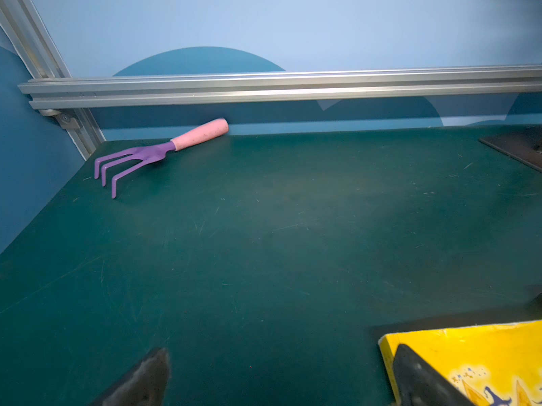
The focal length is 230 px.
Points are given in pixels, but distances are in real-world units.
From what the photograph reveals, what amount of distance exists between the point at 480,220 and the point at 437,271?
9.4 cm

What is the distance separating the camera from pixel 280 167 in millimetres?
312

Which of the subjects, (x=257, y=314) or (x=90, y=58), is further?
(x=90, y=58)

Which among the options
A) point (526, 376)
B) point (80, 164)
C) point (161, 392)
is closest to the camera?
point (161, 392)

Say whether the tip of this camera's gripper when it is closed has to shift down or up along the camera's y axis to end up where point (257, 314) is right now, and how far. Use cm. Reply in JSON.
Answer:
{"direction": "down", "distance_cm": 2.9}

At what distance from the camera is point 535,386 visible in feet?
0.417

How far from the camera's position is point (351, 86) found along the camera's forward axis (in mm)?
349

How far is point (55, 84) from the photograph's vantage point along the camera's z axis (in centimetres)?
33.5

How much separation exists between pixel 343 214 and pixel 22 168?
422 millimetres

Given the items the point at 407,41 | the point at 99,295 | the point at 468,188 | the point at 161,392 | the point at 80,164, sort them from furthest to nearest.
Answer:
1. the point at 80,164
2. the point at 407,41
3. the point at 468,188
4. the point at 99,295
5. the point at 161,392

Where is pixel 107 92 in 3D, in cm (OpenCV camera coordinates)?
(-23.7, -15.0, 34.6)

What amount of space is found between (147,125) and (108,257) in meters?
0.261

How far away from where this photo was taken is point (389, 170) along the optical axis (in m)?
0.297

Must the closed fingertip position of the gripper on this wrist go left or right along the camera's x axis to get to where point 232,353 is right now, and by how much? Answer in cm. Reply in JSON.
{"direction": "left", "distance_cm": 3.1}

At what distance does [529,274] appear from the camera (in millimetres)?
185

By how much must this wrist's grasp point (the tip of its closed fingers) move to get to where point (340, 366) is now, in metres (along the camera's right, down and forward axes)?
(0.042, 0.050, 0.054)

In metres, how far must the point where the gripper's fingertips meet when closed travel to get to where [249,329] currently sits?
0.086

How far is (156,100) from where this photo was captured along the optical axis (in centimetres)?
34.9

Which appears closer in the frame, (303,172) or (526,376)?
(526,376)

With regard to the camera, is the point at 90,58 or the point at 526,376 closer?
the point at 526,376

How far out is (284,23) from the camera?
1.099 ft

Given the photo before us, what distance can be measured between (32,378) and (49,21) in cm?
40.6

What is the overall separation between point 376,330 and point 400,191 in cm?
16.5

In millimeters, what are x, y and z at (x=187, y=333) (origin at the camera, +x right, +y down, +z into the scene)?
(-61, 91, 170)

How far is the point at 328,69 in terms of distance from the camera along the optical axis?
0.374 meters

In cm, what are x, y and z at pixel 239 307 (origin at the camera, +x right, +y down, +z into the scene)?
(-2.5, 7.9, 18.1)

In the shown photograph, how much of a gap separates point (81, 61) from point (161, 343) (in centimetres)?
40.6
